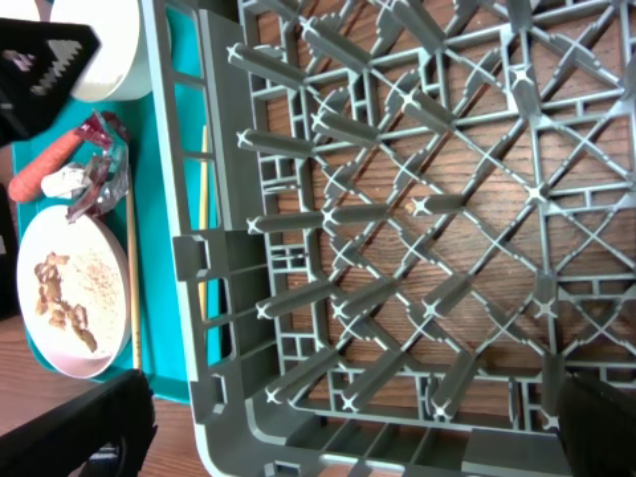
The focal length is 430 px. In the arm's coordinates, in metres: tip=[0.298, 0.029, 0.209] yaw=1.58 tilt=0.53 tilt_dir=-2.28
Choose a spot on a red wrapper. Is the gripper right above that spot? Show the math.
Red wrapper: at (101, 179)
Where the gripper would land: (483, 264)
Error right in the picture ≈ -0.349 m
Error up in the picture ≈ 0.060 m
Picture right, in the arm's axes = (cos(yaw), sin(yaw)) = (cos(1.58), sin(1.58)) = (-0.009, 1.000)
Picture up, in the arm's axes = (-sin(yaw), cos(yaw)) = (-1.000, -0.009)
Move = error right · picture right + error up · picture up = -0.349 · (-0.009, 1.000) + 0.060 · (-1.000, -0.009) = (-0.057, -0.350) m
Target = tip + move = (0.298, 0.029) + (-0.057, -0.350) = (0.241, -0.321) m
Length of the move = √((-0.057)² + (-0.350)²) = 0.355 m
Lined up (within 0.02 m)? 0.355 ≥ 0.02, so no
